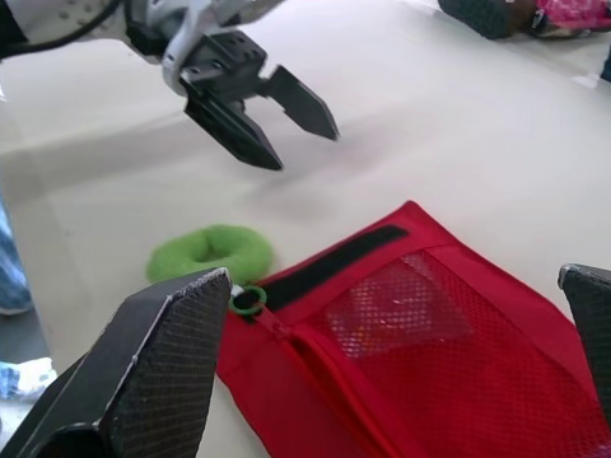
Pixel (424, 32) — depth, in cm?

63.2 centimetres

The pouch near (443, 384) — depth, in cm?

24.0 centimetres

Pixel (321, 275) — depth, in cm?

30.6 centimetres

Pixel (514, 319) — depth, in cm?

26.5 centimetres

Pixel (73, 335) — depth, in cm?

29.6 centimetres

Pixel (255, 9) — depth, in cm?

33.0 centimetres

